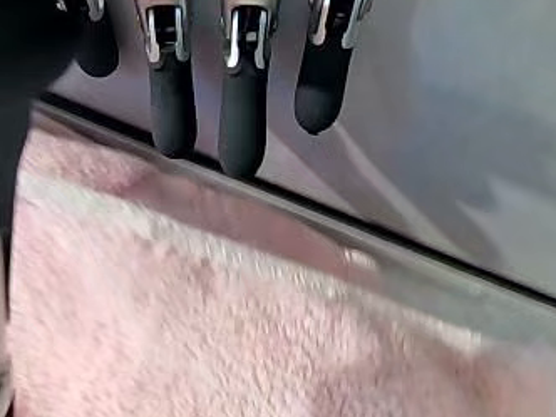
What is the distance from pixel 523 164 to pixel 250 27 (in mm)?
122

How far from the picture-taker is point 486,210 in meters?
0.230

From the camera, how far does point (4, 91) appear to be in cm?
6.1

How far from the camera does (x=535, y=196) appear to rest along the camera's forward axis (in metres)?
0.219

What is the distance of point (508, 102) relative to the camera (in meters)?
0.179

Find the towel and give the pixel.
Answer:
(260,386)

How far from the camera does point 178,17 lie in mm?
137

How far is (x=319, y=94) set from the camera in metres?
0.144

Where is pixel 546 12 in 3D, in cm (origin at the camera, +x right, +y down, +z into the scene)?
(7.2, -5.3, 14.8)

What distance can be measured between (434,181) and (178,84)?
116mm

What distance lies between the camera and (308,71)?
14.1cm

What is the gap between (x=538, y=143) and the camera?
0.194 metres

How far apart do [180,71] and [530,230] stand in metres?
0.167

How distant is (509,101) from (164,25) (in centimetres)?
11.4

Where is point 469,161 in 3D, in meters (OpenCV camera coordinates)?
(0.070, -0.018, 0.206)
